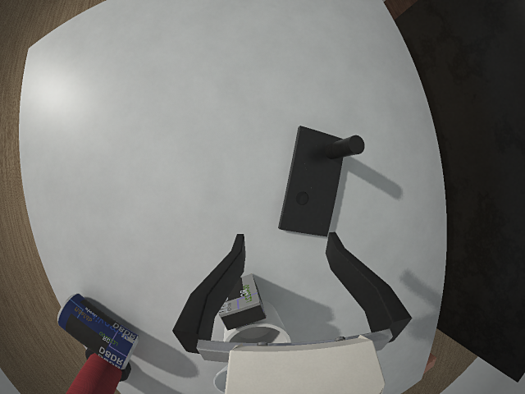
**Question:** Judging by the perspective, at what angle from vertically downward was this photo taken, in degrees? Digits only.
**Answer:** 10

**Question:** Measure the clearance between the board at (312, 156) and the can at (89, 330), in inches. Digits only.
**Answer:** 10

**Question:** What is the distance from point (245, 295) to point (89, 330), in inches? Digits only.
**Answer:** 9

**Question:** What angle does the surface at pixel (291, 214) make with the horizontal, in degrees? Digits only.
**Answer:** 0

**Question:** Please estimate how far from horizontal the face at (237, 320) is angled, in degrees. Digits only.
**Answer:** 0

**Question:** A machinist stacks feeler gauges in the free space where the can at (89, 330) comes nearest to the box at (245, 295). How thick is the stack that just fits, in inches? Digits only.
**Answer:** 6

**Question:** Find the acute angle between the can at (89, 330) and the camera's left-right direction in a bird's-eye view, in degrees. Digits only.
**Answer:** 33

